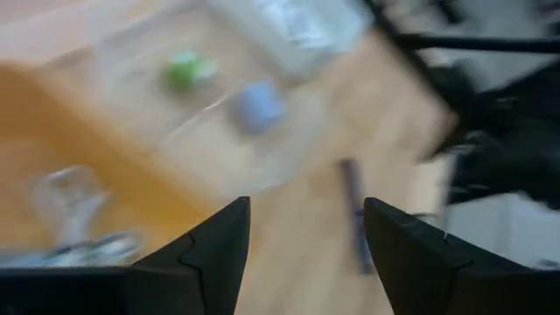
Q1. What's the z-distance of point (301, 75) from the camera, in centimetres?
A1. Approximately 40.6 cm.

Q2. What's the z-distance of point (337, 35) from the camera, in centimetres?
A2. Approximately 45.6 cm.

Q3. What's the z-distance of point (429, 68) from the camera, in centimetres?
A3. Approximately 64.8 cm.

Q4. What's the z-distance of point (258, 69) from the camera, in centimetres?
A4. Approximately 38.5 cm.

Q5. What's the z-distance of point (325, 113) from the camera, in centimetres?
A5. Approximately 42.5 cm.

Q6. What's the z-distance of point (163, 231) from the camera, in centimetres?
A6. Approximately 25.3 cm.

